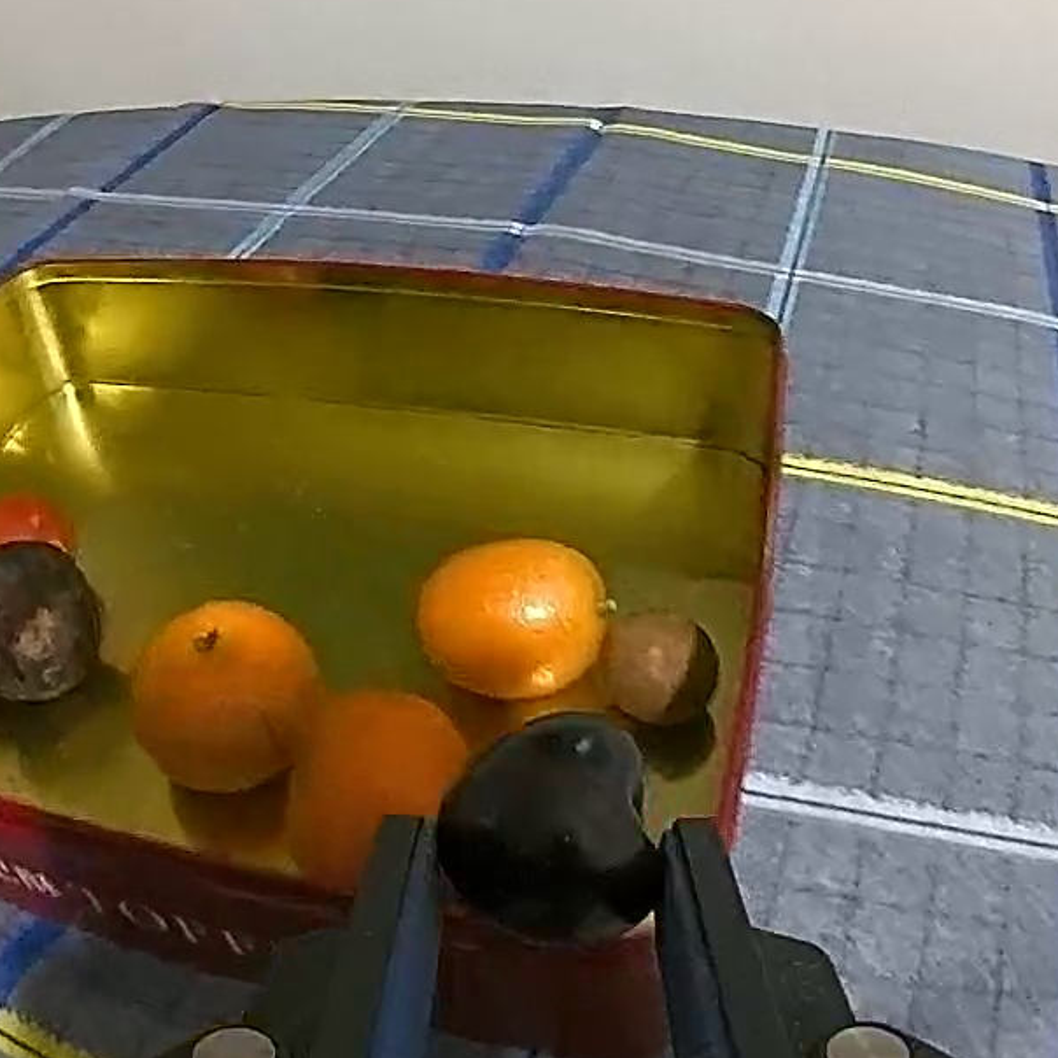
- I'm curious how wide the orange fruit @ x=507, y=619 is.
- 1.6 inches
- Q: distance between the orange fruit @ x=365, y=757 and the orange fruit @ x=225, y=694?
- 1.5 inches
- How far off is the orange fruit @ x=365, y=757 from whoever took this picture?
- 7.3 inches
